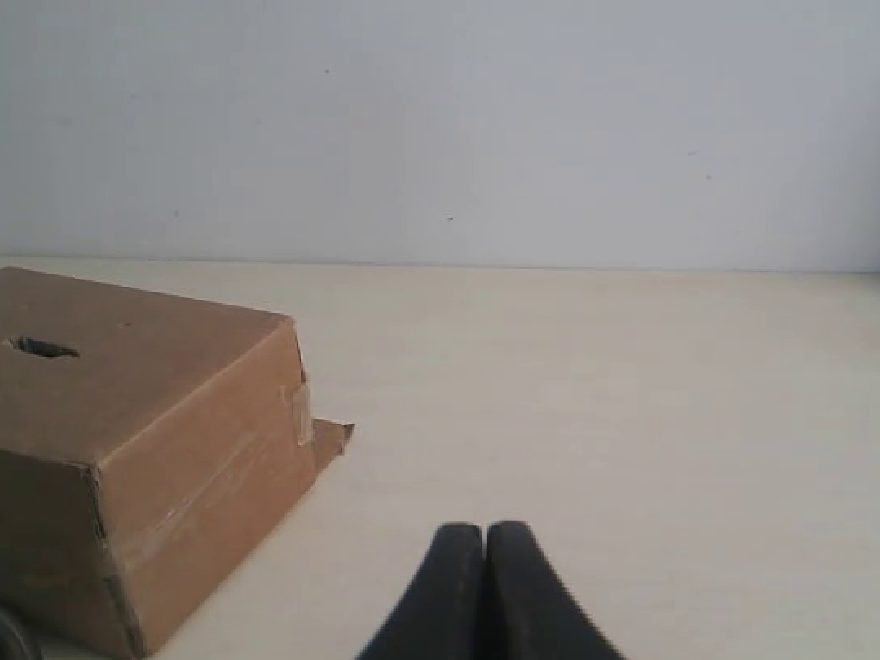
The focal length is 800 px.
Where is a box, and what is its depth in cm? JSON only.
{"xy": [123, 442], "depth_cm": 30.6}
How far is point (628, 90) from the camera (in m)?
0.615
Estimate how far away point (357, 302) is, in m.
0.644
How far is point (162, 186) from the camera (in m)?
0.699
